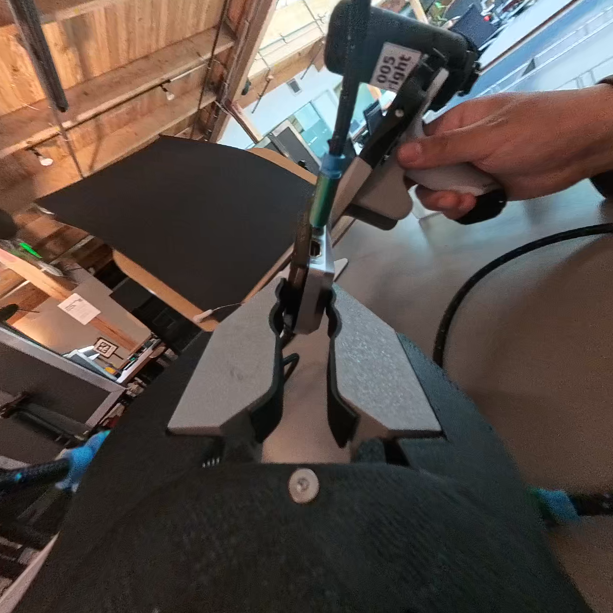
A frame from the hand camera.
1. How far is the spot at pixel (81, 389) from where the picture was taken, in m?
0.601 meters or so.
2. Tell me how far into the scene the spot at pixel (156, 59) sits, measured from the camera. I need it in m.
Roughly 3.696 meters from the viewpoint.
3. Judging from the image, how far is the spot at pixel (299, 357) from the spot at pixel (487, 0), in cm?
Looks like 782.6 centimeters.
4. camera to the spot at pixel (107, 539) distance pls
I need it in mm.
I'd estimate 43 millimeters.
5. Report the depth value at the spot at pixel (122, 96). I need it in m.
That's 3.457 meters.
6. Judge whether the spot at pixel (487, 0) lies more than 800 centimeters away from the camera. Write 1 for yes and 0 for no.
0
